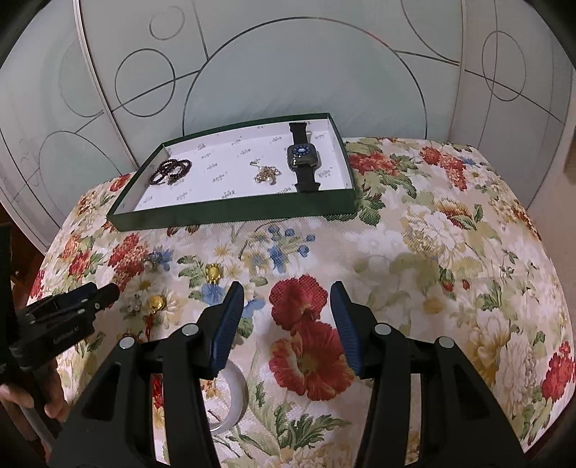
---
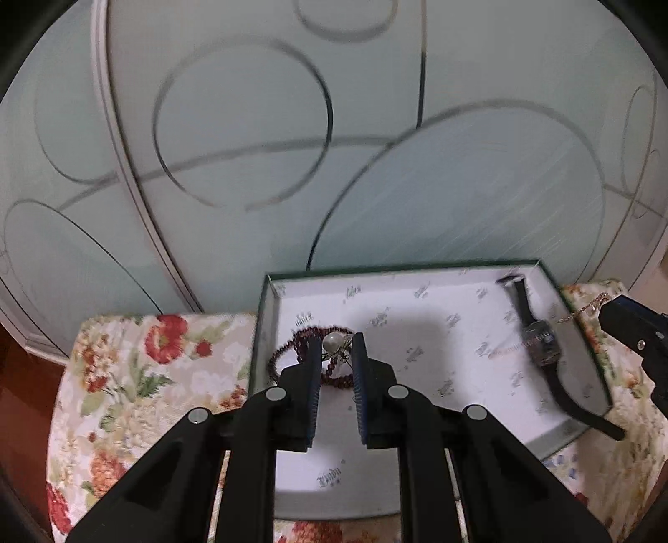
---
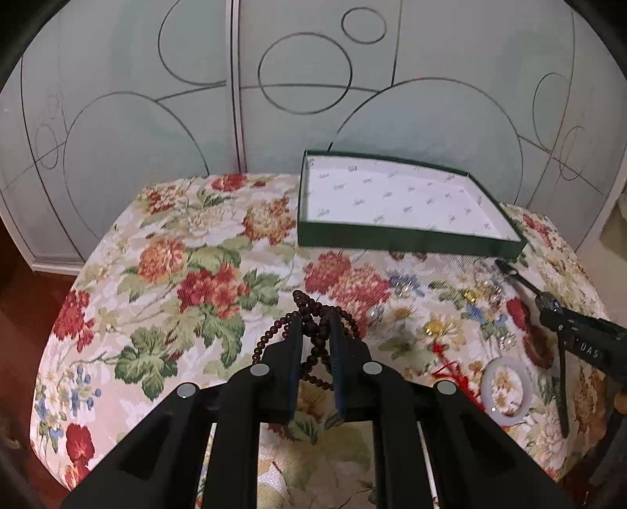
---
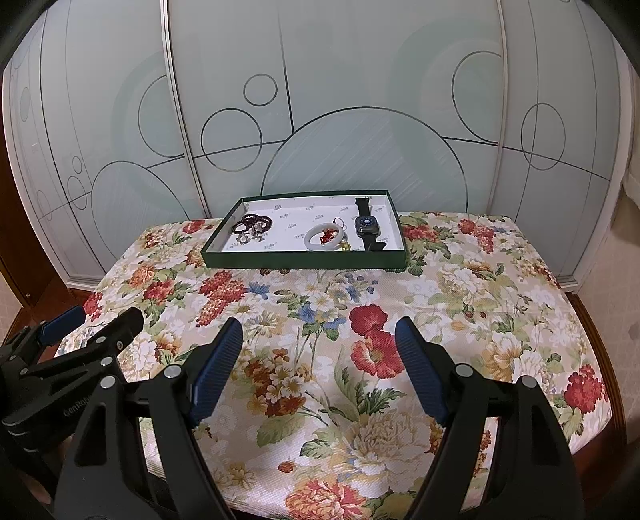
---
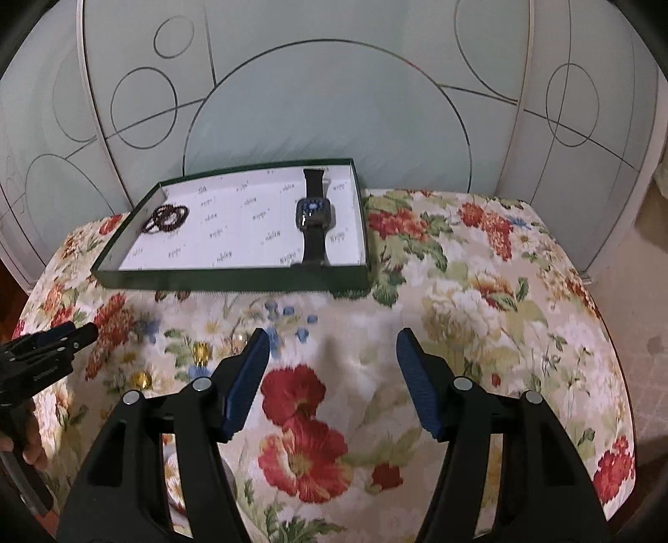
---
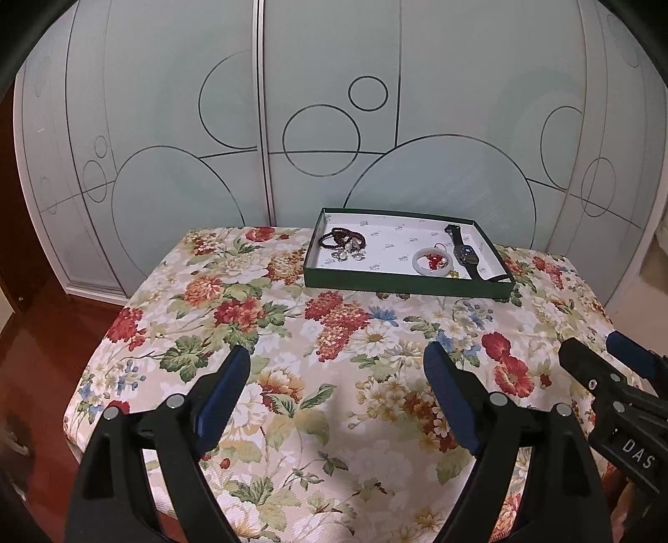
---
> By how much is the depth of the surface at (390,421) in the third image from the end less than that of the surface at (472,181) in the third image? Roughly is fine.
18 centimeters
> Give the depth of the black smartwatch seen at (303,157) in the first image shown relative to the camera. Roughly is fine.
27 centimeters
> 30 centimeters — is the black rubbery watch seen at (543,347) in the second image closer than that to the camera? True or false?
true
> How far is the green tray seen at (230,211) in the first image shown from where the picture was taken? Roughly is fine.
22 centimeters
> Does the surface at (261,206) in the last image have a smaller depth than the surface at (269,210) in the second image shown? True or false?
false
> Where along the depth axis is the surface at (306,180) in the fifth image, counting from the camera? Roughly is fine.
32 centimeters
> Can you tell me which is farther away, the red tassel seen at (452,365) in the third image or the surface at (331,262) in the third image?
the surface at (331,262) in the third image
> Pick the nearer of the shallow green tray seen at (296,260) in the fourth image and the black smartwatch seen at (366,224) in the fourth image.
the shallow green tray
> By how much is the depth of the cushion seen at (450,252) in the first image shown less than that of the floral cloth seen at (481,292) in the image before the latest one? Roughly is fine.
4 centimeters
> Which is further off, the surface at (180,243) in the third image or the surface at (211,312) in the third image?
the surface at (180,243) in the third image
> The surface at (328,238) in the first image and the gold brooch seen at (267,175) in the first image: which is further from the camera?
the gold brooch seen at (267,175) in the first image
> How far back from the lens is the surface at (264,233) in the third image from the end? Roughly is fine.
46 centimeters
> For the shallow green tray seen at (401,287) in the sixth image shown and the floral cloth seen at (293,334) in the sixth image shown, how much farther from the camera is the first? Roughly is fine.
5 centimeters
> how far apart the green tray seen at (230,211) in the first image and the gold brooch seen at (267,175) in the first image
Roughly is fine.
8 centimeters
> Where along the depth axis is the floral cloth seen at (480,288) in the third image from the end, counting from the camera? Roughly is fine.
30 centimeters
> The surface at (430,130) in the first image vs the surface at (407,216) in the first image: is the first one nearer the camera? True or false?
false
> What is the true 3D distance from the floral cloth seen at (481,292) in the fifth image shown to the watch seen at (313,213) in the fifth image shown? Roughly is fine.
19 centimeters
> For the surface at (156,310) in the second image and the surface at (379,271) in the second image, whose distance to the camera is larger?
the surface at (156,310) in the second image
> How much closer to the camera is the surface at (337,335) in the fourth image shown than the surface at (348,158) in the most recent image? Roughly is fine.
17 centimeters
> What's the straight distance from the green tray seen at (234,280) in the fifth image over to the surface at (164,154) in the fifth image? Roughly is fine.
30 centimeters
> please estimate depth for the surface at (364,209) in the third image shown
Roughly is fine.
31 centimeters
